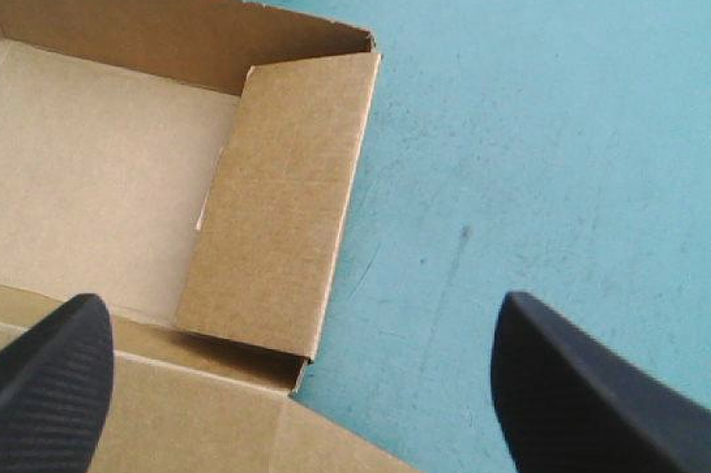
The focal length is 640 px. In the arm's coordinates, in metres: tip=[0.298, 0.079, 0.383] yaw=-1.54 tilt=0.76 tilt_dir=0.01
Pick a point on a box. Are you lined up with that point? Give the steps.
Box: at (71, 185)
Going straight down, the gripper lands at: (284, 395)
Gap right in the picture: about -0.148 m
Gap up in the picture: about 0.144 m
Picture right, in the arm's axes = (cos(yaw), sin(yaw)) = (cos(-1.54), sin(-1.54)) = (0.031, -1.000)
Picture up, in the arm's axes = (-sin(yaw), cos(yaw)) = (1.000, 0.031)
Move = gap right * picture right + gap up * picture up = -0.148 * (0.031, -1.000) + 0.144 * (1.000, 0.031) = (0.139, 0.152) m
Goal = tip + move = (0.298, 0.079) + (0.139, 0.152) = (0.437, 0.231) m
Distance to move = sqrt(0.139^2 + 0.152^2) = 0.206 m
Lined up (within 0.02 m)? 0.206 >= 0.02, so no
